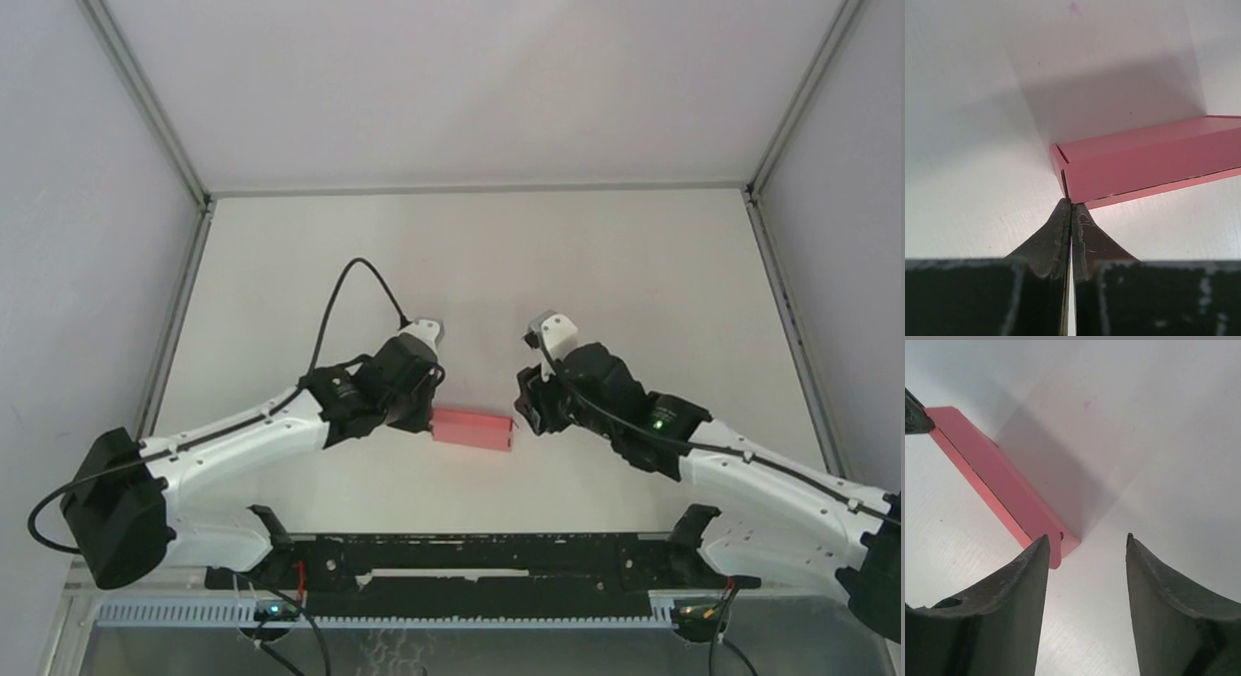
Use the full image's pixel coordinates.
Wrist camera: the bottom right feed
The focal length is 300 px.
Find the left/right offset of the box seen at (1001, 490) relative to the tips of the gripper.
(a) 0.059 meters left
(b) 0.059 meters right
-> (a)
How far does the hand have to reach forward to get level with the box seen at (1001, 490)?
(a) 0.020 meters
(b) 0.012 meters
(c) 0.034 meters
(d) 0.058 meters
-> (d)
